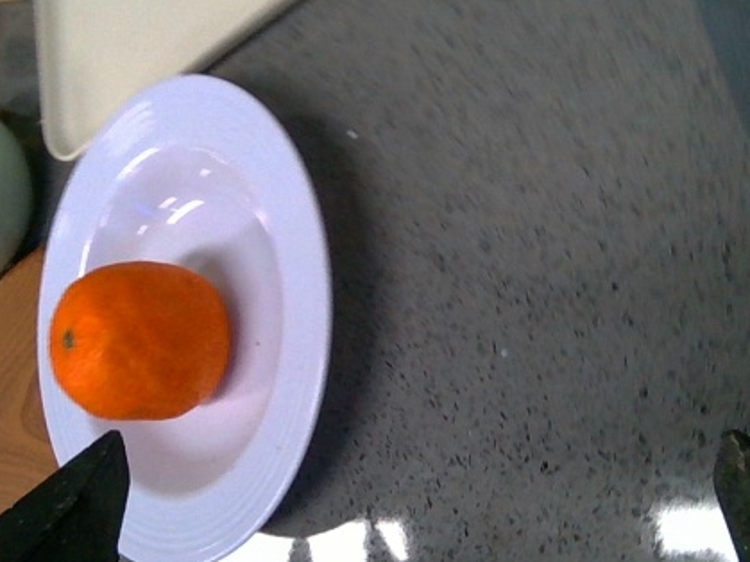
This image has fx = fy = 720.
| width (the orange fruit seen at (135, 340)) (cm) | 7.0 |
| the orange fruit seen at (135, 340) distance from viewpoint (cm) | 26.4 |
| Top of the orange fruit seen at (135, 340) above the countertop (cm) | 7.3 |
